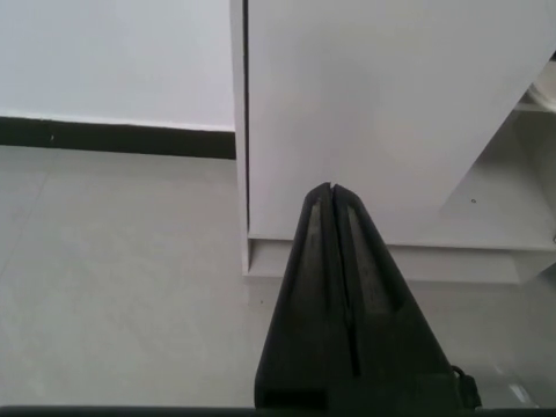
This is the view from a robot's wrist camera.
3D distance between the spot at x=531, y=268 and the spot at x=39, y=197 - 29.5 inches
which nearer the spot at x=411, y=199 vs the spot at x=531, y=268 - the spot at x=411, y=199
measured depth of the spot at x=183, y=302 - 20.4 inches
dist the spot at x=411, y=199 to the spot at x=183, y=302 - 12.9 inches
range to the spot at x=247, y=256 - 19.2 inches
the spot at x=443, y=217 depth value - 18.7 inches
Euclidean the spot at x=247, y=256–the spot at x=443, y=217 - 10.1 inches
